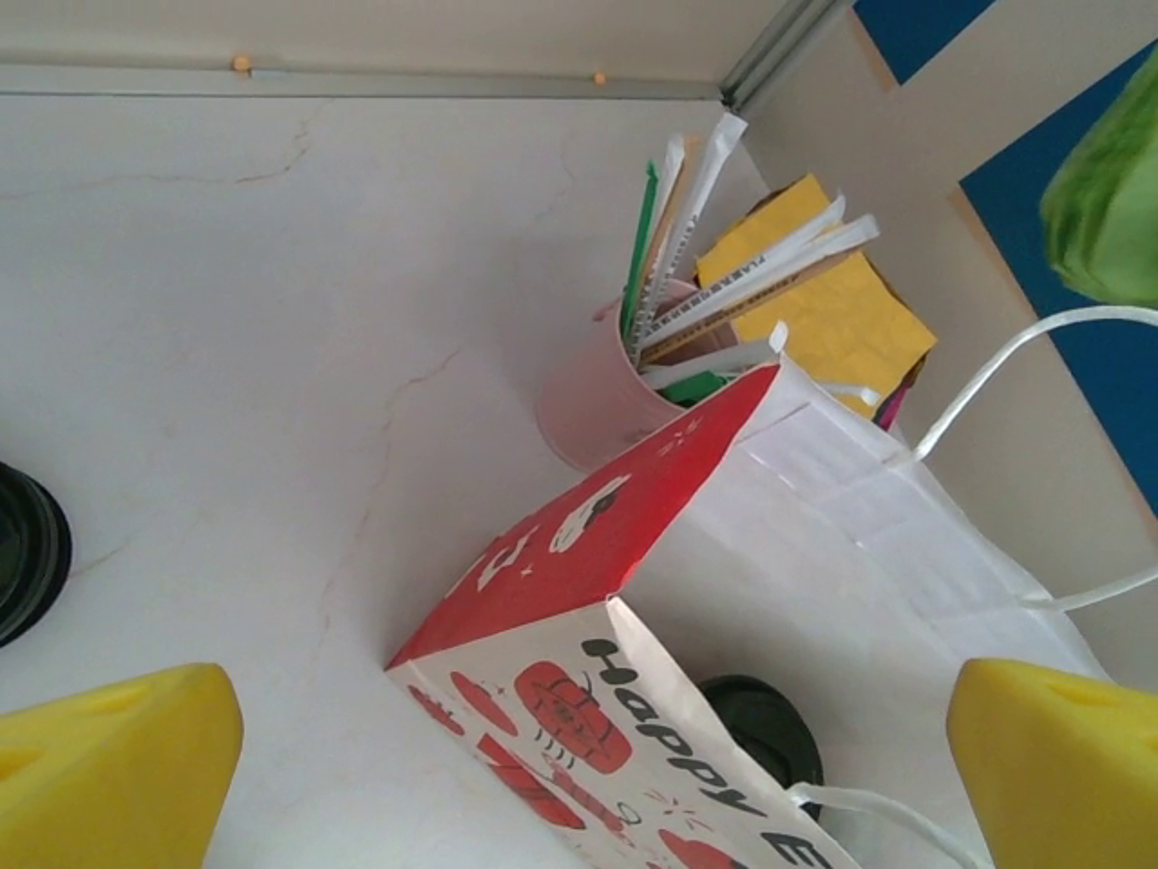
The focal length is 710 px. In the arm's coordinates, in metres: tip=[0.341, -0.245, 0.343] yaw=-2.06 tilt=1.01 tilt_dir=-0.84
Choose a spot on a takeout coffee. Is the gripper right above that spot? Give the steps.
Takeout coffee: at (769, 725)
Going straight down, the gripper lands at: (280, 768)
Gap right in the picture ≈ 0.208 m
Gap up in the picture ≈ 0.016 m
Picture right, in the arm's axes = (cos(yaw), sin(yaw)) = (cos(-2.06), sin(-2.06)) = (-0.470, -0.883)
Picture up, in the arm's axes = (-sin(yaw), cos(yaw)) = (0.883, -0.470)
Move = gap right × picture right + gap up × picture up = 0.208 × (-0.470, -0.883) + 0.016 × (0.883, -0.470) = (-0.084, -0.191) m
New position = tip + move = (0.341, -0.245) + (-0.084, -0.191) = (0.257, -0.436) m
Distance to move = √((-0.084)² + (-0.191)²) = 0.209 m
Lined up (within 0.02 m)? 0.209 ≥ 0.02, so no
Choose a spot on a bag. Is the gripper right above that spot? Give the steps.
Bag: at (597, 525)
Going straight down, the gripper lands at: (280, 768)
Gap right in the picture ≈ 0.063 m
Gap up in the picture ≈ 0.067 m
Picture right, in the arm's axes = (cos(yaw), sin(yaw)) = (cos(-2.06), sin(-2.06)) = (-0.470, -0.883)
Picture up, in the arm's axes = (-sin(yaw), cos(yaw)) = (0.883, -0.470)
Move = gap right × picture right + gap up × picture up = 0.063 × (-0.470, -0.883) + 0.067 × (0.883, -0.470) = (0.030, -0.087) m
New position = tip + move = (0.341, -0.245) + (0.030, -0.087) = (0.371, -0.332) m
Distance to move = √(0.030² + (-0.087)²) = 0.092 m
Lined up (within 0.02 m)? 0.092 ≥ 0.02, so no
